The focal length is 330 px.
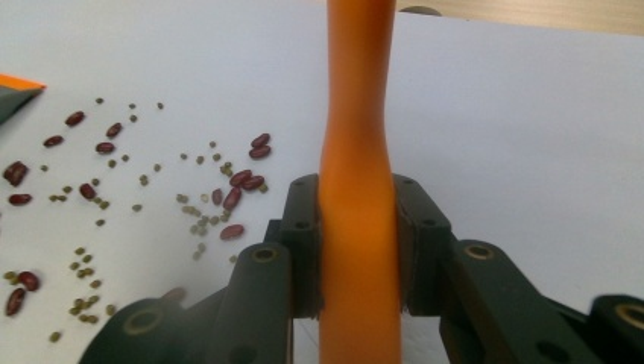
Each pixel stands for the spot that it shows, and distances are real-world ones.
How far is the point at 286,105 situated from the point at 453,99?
0.122 metres

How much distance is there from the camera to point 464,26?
271 mm

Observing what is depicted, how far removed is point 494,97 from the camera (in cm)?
22.9

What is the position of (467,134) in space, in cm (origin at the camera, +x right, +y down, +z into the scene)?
(9.6, -3.2, 21.7)

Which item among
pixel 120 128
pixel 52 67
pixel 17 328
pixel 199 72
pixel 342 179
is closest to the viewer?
pixel 342 179

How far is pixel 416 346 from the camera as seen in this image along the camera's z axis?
0.521ft

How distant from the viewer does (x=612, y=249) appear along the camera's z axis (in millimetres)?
169

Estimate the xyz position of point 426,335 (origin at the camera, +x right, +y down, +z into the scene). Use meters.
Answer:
(0.052, 0.075, 0.161)

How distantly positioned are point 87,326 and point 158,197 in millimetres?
85

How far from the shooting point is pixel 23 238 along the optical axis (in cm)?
22.4

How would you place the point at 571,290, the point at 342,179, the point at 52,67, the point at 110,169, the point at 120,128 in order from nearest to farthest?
the point at 342,179 < the point at 571,290 < the point at 110,169 < the point at 120,128 < the point at 52,67

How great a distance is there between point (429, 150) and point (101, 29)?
0.363 m

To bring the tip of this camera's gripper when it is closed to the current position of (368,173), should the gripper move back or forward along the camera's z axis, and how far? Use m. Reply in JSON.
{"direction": "back", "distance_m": 0.025}

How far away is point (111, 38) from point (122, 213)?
0.219 meters

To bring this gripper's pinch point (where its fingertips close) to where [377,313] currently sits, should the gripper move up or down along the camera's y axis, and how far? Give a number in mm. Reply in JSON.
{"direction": "down", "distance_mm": 23}

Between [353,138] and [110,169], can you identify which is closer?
[353,138]

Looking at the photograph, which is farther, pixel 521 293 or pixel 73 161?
pixel 73 161

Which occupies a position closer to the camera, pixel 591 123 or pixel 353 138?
pixel 353 138

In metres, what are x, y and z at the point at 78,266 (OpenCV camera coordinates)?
(-0.153, 0.053, 0.206)

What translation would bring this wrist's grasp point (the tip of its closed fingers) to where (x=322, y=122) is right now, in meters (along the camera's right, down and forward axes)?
(-0.007, -0.052, 0.127)

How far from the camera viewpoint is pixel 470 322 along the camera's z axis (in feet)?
0.206

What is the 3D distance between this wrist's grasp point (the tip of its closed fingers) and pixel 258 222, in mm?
105

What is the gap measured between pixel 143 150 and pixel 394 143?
0.611 ft

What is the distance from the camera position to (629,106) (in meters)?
0.210

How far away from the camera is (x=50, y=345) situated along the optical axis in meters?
0.184

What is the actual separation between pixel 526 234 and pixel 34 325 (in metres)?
0.285

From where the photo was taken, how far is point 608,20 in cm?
27.3
